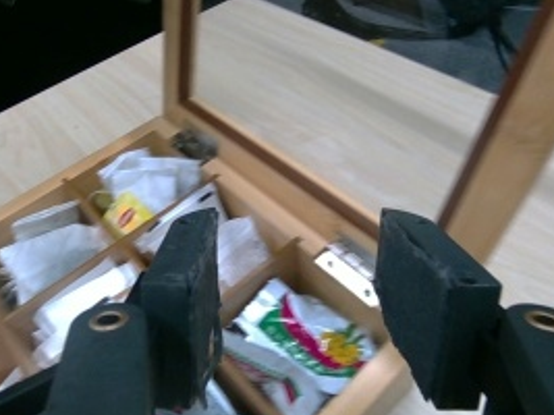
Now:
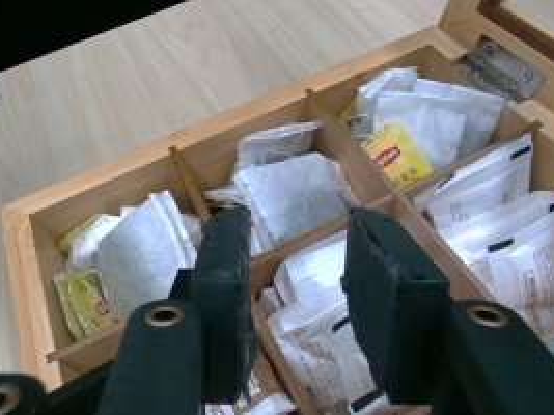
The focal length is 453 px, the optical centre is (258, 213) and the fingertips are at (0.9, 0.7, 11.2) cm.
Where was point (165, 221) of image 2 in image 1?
out of view
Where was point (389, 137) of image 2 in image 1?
[125, 203]
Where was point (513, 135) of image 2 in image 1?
[202, 185]
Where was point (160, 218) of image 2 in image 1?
out of view
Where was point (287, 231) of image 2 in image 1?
[43, 285]
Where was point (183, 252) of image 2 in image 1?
out of view
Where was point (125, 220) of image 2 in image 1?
out of view
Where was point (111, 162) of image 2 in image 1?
out of view
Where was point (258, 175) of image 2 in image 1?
[15, 250]
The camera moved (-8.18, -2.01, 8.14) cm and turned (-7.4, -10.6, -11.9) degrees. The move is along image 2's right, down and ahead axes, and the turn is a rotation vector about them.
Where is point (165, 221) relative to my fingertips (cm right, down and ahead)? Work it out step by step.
In image 1: out of view, so can't triangulate
Estimated depth ≈ 17.1 cm
Right of the camera = (x − centre x) × depth / focal length = (165 − 258) × 17.1 / 453 = -3.5 cm
Down from the camera = (y − centre y) × depth / focal length = (221 − 213) × 17.1 / 453 = 0.3 cm
Offset = (right, down, depth) − fingertips = (-3.5, 0.3, 17.1) − (0.9, 0.7, 11.2) = (-4.4, -0.4, 5.9) cm
Between the fingers? no
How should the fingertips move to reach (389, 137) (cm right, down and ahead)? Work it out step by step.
In image 1: (125, 203)
Lens distortion: small
With the camera's turn undone = (125, 203) rotated by (7.4, 10.6, 11.9) degrees = (221, 127)
Shift in x = 221 − 389 = -168 px
Pixels from centre = 221 − 258 = -37 px
Depth = (focal length × move right − pixels from centre × move ahead) / shift = (453 × (-8.18) − (-37) × 8.14) / (-168) = (-3705.54 − (-301.18)) / (-168) = -3404.36 / (-168) = 20.3 cm
Right of the camera = (x − centre x) × depth / focal length = (389 − 258) × 20.3 / 453 = 5.9 cm
Down from the camera = (y − centre y) × depth / focal length = (137 − 213) × 20.3 / 453 = -3.4 cm
Offset = (right, down, depth) − fingertips = (5.9, -3.4, 20.3) − (0.9, 0.7, 11.2) = (5.0, -4.1, 9.1) cm
Between the fingers? no
